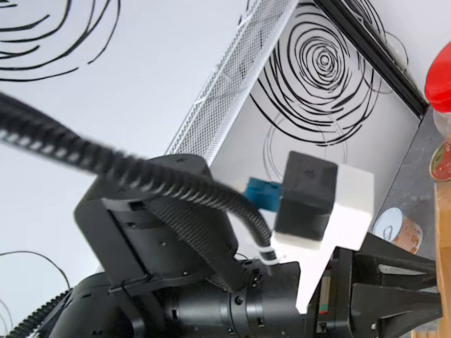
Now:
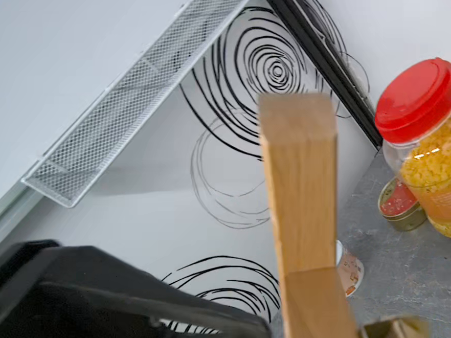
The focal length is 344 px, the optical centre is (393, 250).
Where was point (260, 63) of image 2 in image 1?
[309, 55]
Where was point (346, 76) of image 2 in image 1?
[385, 53]
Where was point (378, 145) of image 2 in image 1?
[420, 115]
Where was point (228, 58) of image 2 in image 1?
[282, 55]
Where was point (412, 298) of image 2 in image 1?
out of view
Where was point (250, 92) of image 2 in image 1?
[304, 84]
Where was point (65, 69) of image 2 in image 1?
[162, 91]
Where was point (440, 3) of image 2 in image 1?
out of view
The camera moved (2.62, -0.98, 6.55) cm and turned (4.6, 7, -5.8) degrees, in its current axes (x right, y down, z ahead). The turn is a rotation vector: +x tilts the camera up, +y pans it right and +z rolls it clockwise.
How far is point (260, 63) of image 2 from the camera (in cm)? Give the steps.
Same point in image 1: (309, 55)
Lens distortion: small, but non-square pixels can throw off triangulation
Depth by eye ≈ 64.8 cm
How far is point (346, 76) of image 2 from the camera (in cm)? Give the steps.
Same point in image 1: (385, 53)
Lens distortion: small, but non-square pixels can throw off triangulation
Depth by eye ≈ 74.5 cm
